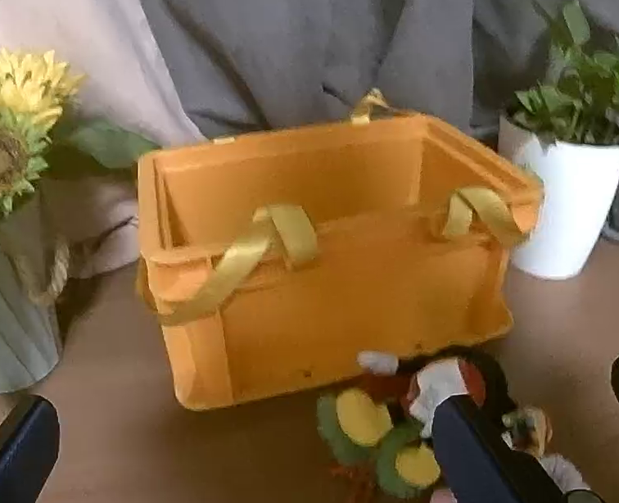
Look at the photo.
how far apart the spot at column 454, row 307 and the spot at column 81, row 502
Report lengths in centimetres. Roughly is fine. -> ~31 centimetres
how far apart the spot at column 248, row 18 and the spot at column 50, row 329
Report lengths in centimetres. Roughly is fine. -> ~32 centimetres
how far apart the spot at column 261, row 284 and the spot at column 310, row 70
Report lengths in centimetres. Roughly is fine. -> ~26 centimetres
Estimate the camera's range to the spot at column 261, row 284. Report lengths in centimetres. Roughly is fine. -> ~31 centimetres
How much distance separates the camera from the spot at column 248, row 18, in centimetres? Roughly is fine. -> ~42 centimetres
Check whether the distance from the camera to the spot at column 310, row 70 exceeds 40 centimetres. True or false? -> true
